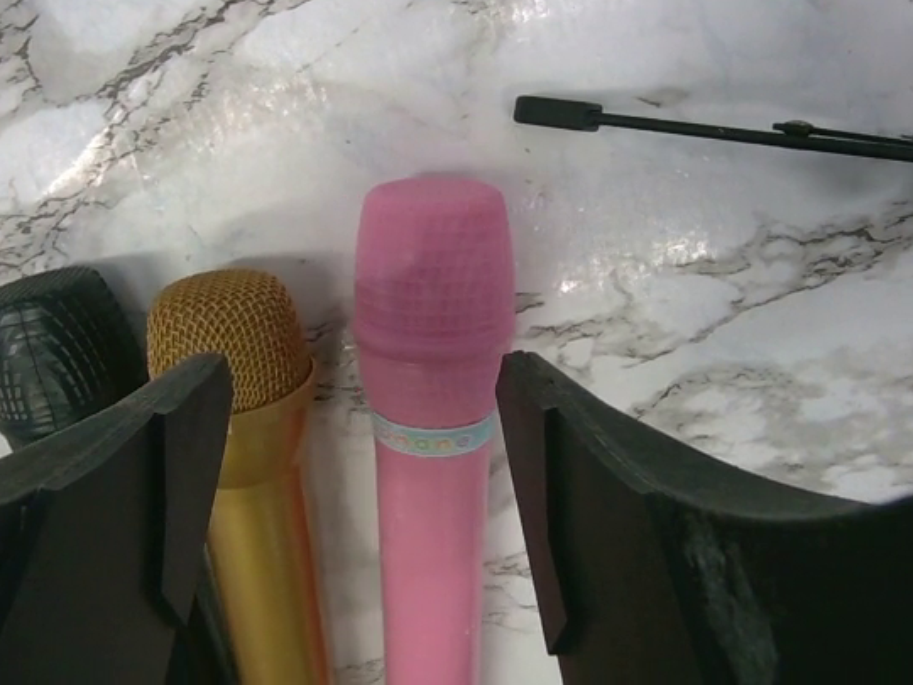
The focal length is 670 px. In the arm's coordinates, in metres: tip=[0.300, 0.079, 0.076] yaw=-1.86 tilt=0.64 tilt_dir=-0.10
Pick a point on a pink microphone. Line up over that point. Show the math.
Pink microphone: at (433, 296)
Spot straight below the gripper: (381, 334)
Error right in the picture ≈ 0.014 m
Error up in the picture ≈ 0.010 m
Picture right, in the arm's axes = (cos(yaw), sin(yaw)) = (cos(-1.86), sin(-1.86)) = (-0.285, -0.958)
Picture up, in the arm's axes = (-sin(yaw), cos(yaw)) = (0.958, -0.285)
Move = error right · picture right + error up · picture up = 0.014 · (-0.285, -0.958) + 0.010 · (0.958, -0.285) = (0.006, -0.016) m
New position = tip + move = (0.300, 0.079) + (0.006, -0.016) = (0.306, 0.063) m
Distance to move = √(0.006² + (-0.016)²) = 0.017 m
Lined up before the move (within 0.02 m)? 0.017 < 0.02, so yes
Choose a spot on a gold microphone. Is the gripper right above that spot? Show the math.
Gold microphone: at (239, 313)
Spot straight below the gripper: (381, 334)
Error right in the picture ≈ -0.038 m
Error up in the picture ≈ 0.004 m
Picture right, in the arm's axes = (cos(yaw), sin(yaw)) = (cos(-1.86), sin(-1.86)) = (-0.285, -0.958)
Picture up, in the arm's axes = (-sin(yaw), cos(yaw)) = (0.958, -0.285)
Move = error right · picture right + error up · picture up = -0.038 · (-0.285, -0.958) + 0.004 · (0.958, -0.285) = (0.015, 0.035) m
New position = tip + move = (0.300, 0.079) + (0.015, 0.035) = (0.315, 0.114) m
Distance to move = √(0.015² + 0.035²) = 0.038 m
Lined up (within 0.02 m)? 0.038 ≥ 0.02, so no
